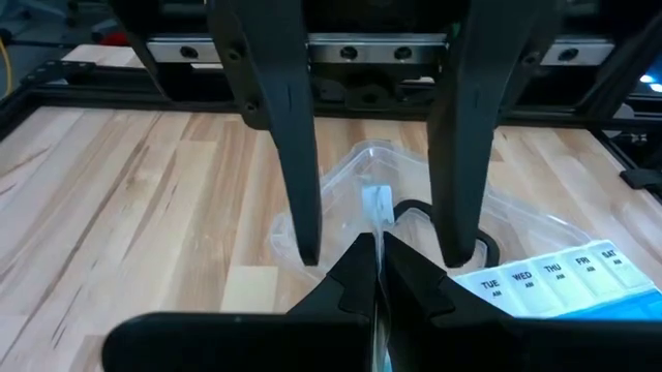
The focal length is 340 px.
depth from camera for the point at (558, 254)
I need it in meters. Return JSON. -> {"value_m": 0.244}
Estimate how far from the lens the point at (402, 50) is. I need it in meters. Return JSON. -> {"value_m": 0.121}
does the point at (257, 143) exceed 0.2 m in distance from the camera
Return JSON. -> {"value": true}
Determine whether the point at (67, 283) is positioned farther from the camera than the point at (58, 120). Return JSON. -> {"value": false}
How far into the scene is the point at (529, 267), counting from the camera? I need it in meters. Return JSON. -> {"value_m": 0.236}
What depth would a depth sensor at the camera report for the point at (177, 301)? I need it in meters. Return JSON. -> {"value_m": 0.252}
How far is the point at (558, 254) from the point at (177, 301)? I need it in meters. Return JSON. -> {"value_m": 0.286}
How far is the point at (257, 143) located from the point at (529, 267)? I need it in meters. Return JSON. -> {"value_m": 0.298}
